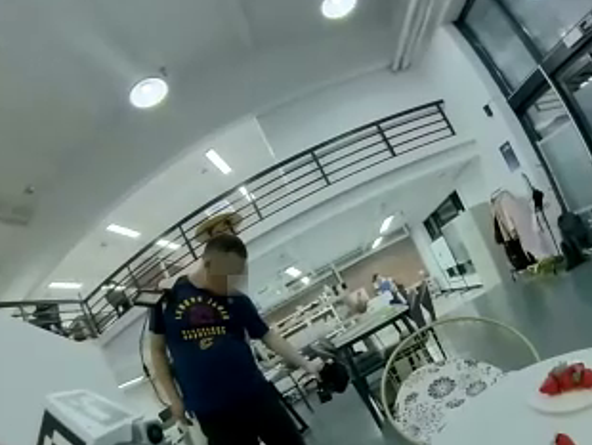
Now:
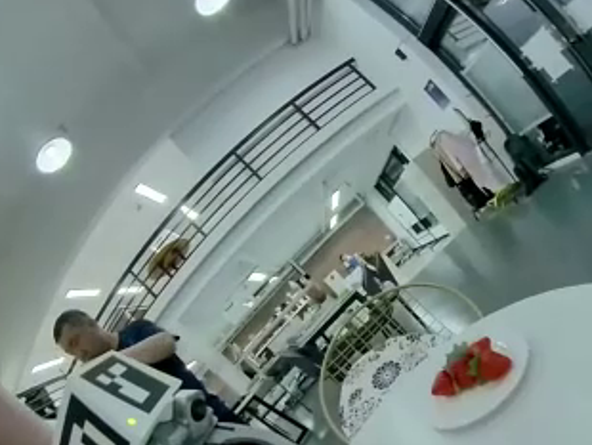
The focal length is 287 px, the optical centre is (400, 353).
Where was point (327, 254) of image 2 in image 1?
[360, 271]
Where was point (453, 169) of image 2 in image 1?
[505, 227]
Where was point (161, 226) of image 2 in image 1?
[221, 196]
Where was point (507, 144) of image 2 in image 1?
[560, 219]
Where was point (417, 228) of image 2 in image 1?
[451, 271]
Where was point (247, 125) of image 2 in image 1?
[330, 130]
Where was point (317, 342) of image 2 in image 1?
[355, 346]
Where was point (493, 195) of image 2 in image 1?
[535, 262]
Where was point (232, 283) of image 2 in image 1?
[270, 270]
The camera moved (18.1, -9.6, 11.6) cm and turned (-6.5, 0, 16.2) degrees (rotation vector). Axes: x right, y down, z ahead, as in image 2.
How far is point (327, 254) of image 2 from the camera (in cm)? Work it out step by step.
In image 1: (360, 271)
Lens distortion: small
With the camera's turn undone = (360, 271) rotated by (6.5, 0, -16.2) degrees = (332, 250)
Shift in x = 332 - 327 = 5 px, too small to triangulate
Depth ≈ 490.9 cm
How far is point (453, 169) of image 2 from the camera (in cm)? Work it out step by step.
In image 1: (505, 227)
Lens distortion: too large to triangulate
Depth ≈ 391.3 cm
